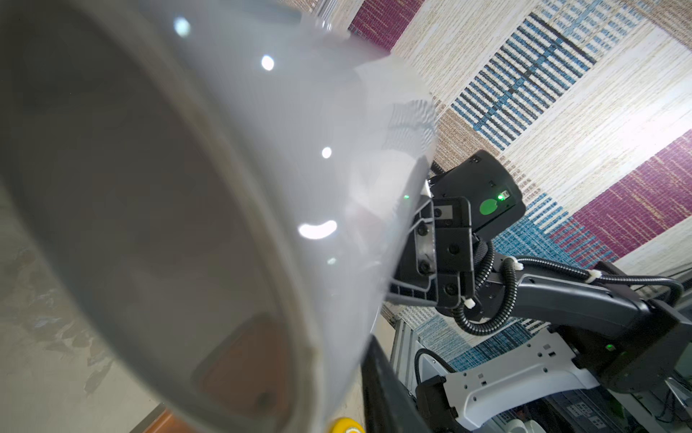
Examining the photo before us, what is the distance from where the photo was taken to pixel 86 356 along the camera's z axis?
0.287 metres

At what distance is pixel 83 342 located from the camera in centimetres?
29.4

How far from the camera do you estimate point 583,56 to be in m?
0.489

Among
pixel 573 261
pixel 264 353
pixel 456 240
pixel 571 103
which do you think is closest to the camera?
pixel 264 353

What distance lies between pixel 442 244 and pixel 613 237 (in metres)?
0.669

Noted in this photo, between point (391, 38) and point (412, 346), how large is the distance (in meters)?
0.783

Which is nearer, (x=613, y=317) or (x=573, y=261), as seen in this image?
(x=613, y=317)

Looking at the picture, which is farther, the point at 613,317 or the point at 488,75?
the point at 488,75

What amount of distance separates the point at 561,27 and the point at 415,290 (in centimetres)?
66.6

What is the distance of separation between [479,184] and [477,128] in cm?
45.8

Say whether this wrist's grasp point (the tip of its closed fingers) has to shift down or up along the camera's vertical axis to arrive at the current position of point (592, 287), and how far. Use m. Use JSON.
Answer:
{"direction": "down", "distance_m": 0.036}

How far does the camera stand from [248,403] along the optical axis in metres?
0.114

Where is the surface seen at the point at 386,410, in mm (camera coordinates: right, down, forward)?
(14, 48, 62)

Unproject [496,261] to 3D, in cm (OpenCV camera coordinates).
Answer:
(19.1, 5.7, 27.9)

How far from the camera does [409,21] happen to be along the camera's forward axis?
23.21 inches

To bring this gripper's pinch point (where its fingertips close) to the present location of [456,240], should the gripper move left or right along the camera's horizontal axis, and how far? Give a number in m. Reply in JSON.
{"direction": "right", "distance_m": 0.084}

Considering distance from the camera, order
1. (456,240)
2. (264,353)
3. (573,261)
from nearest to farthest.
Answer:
(264,353)
(456,240)
(573,261)

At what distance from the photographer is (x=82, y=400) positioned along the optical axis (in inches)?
10.38

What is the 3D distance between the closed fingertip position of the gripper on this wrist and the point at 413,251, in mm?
85

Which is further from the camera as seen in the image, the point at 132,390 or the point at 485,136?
the point at 485,136

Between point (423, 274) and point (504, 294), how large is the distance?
6.72 inches

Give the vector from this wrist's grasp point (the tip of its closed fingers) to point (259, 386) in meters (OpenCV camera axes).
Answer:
(-0.033, 0.026, 0.018)

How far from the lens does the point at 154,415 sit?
0.290 m

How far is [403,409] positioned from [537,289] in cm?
29.0

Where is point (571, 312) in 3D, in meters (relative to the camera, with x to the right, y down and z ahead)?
(0.274, 0.110, 0.276)

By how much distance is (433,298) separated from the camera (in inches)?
6.15

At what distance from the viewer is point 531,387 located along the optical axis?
1.132 ft
